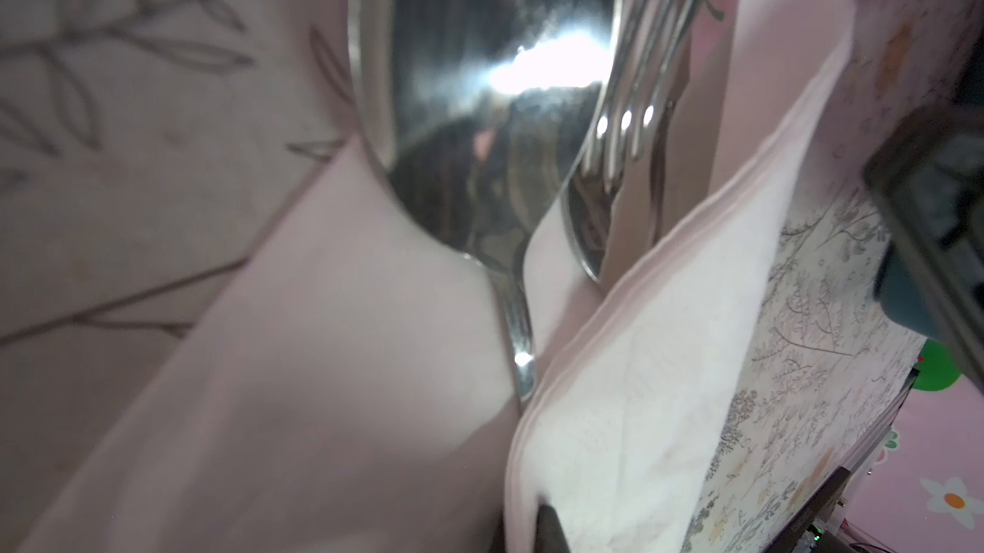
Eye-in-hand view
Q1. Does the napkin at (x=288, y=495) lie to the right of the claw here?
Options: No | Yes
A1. No

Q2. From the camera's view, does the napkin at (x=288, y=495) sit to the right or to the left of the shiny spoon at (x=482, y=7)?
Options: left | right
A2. left

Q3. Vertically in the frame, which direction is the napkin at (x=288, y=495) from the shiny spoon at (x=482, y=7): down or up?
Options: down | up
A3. down

